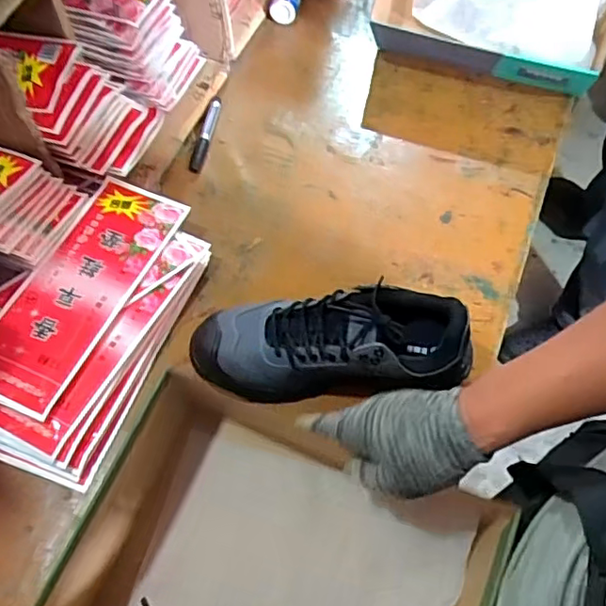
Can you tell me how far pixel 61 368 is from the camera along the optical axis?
64.0 cm

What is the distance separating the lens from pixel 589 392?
1.329 ft

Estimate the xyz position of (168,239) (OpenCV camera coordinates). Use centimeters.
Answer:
(-16.3, -7.7, 74.0)

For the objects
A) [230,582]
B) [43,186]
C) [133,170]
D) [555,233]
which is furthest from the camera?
[555,233]

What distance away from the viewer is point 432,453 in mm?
444

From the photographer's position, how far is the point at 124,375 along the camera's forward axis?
0.67m

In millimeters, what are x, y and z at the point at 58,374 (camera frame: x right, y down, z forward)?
(-256, 74, 637)

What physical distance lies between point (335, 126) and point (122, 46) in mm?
318

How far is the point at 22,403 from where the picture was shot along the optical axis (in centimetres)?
62.3

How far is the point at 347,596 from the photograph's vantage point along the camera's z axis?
0.56 metres

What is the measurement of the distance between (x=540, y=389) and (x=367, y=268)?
384 mm

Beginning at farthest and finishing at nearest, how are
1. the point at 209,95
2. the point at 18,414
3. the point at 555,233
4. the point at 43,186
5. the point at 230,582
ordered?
the point at 555,233
the point at 209,95
the point at 43,186
the point at 18,414
the point at 230,582

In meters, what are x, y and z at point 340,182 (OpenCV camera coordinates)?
(0.052, -0.170, 0.853)

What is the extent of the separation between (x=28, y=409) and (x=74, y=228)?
0.776 feet

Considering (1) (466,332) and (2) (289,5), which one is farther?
(2) (289,5)

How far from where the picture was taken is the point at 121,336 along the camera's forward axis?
26.71 inches

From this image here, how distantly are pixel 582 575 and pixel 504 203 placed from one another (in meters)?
0.57

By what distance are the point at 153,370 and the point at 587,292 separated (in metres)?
1.11

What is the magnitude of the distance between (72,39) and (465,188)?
0.56 meters

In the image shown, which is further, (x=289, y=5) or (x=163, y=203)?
(x=289, y=5)

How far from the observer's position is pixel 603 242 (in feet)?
4.28

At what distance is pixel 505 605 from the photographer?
41.5cm

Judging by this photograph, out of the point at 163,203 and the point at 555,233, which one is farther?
the point at 555,233
